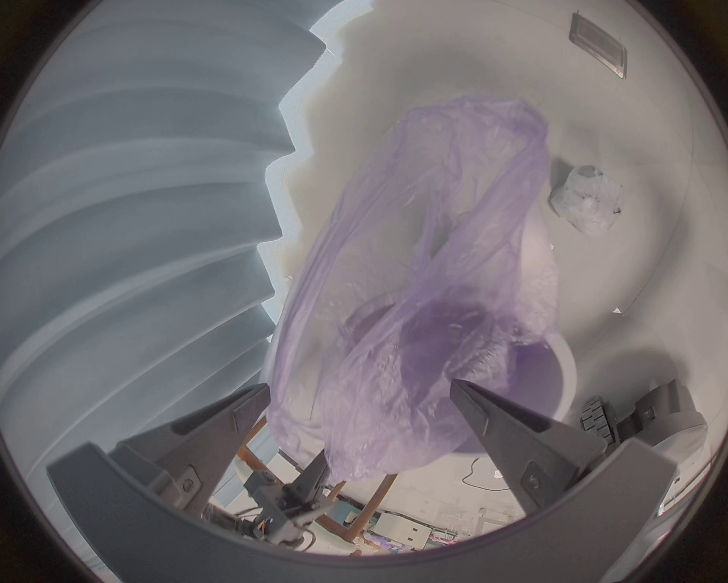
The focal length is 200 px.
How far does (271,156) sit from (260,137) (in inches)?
2.65

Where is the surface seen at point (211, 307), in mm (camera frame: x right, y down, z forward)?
(-366, 37, 398)

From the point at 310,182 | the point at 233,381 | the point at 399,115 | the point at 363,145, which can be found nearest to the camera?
the point at 399,115

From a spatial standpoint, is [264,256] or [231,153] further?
[264,256]

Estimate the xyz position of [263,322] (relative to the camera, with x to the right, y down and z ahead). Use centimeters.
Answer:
(-34.9, 10.4, 63.9)

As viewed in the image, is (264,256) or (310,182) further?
(264,256)

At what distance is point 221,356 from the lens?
1.602 ft

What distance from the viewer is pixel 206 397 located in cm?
50.9

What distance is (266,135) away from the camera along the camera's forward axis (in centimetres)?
29.1

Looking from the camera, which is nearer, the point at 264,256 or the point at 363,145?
the point at 363,145

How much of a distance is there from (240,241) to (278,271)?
0.207 m

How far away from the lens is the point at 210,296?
15.79 inches

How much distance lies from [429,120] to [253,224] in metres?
0.406

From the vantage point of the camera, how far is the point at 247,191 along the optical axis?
38.0 centimetres

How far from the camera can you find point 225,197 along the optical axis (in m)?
0.335

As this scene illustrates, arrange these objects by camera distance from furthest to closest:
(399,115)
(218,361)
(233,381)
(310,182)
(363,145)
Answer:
(233,381) → (218,361) → (310,182) → (363,145) → (399,115)

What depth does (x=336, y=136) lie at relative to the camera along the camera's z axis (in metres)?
0.324

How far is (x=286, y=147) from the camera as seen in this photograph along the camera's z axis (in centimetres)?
33.7

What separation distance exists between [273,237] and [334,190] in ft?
0.632

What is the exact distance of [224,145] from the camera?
0.230 metres

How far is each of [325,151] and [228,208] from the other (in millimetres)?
236

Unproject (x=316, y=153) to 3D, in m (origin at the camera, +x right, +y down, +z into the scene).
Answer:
(-0.099, -0.294, 0.358)

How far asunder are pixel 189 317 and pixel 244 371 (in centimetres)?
40.6
